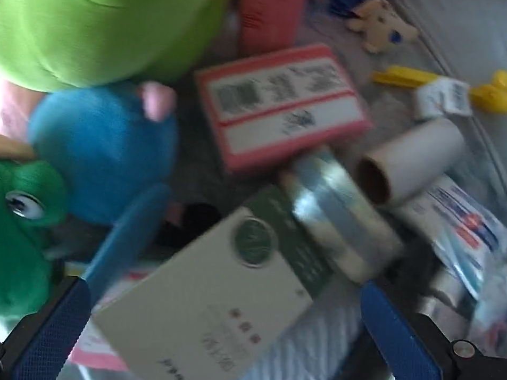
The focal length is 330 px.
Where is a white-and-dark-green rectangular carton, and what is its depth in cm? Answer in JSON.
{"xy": [210, 308], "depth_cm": 16.0}
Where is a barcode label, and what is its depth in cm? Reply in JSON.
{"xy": [239, 96], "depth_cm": 22.4}
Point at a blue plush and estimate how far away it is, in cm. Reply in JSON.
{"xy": [104, 150], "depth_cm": 17.8}
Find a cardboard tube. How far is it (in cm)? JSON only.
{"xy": [407, 160], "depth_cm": 22.2}
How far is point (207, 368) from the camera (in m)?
0.148
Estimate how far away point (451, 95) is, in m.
0.221
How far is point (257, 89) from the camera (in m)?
0.226
